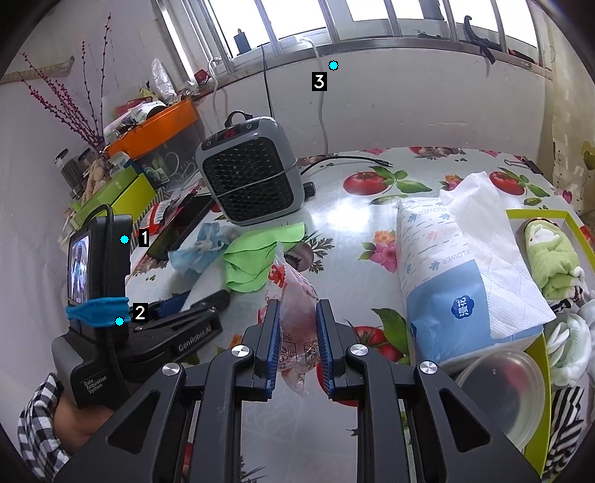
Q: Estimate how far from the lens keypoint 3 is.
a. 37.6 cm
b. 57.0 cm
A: a
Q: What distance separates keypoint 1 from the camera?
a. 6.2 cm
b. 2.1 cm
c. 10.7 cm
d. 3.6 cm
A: c
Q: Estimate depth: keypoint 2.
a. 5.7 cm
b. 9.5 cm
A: b
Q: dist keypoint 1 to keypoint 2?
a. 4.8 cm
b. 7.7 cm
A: a
